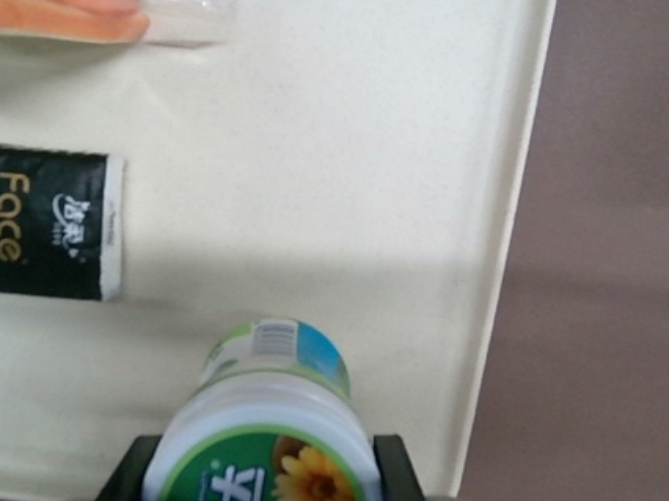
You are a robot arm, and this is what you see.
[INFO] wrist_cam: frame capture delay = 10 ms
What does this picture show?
It shows a gripper around a white and green container over a pale tray that also holds a black packet and a partly visible orange item.
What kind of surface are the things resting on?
They are on a smooth, cream-coloured tray with a raised edge.
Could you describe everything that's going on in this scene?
A white container with a green label and a yellow flower on its lid sits between two dark gripper fingers at the bottom of the view. On the left is a black packet with the word "Face" on it, and something orange with clear plastic is partly visible in the top left corner. They are over a pale tray, with a plain brownish surface to the right.
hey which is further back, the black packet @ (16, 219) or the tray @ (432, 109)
The tray
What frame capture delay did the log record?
The log recorded a frame capture delay of 10 ms.
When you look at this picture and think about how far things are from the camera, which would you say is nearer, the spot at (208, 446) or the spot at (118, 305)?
The spot at (208, 446)
